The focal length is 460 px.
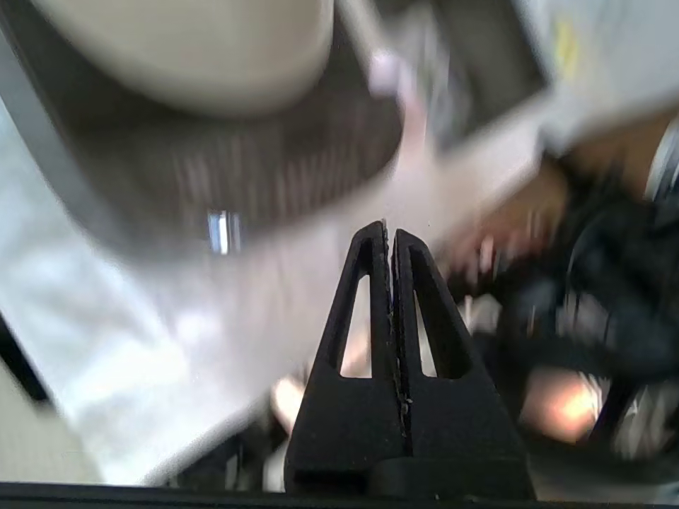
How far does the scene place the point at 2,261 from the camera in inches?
14.04

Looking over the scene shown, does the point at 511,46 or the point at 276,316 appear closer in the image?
the point at 276,316

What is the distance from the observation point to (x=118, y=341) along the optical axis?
39.3 cm

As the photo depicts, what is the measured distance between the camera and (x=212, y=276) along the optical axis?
448 millimetres

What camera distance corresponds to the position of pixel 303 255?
1.701 ft

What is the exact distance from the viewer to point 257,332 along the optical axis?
1.538ft

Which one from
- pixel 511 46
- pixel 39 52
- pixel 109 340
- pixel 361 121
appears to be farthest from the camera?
pixel 511 46

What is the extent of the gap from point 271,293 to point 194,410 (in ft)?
0.446

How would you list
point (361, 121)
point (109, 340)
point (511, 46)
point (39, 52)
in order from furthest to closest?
1. point (511, 46)
2. point (109, 340)
3. point (361, 121)
4. point (39, 52)

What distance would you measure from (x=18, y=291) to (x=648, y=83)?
129.9 centimetres

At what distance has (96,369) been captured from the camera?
15.00 inches

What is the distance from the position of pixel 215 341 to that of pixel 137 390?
80mm

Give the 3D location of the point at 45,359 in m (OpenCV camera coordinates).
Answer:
(-0.233, 0.083, 0.361)

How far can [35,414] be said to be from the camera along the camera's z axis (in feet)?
1.172

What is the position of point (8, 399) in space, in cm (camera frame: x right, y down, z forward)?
(-25.5, 11.2, 34.9)

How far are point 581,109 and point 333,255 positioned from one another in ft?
2.713

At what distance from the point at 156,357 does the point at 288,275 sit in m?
0.159

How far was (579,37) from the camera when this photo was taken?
106.3cm

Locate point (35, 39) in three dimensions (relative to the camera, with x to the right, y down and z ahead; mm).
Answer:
(-170, -120, 257)

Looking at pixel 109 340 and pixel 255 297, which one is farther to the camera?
pixel 255 297

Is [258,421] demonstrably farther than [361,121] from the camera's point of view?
Yes

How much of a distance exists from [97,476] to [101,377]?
0.080m

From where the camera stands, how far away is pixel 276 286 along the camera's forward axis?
0.490m
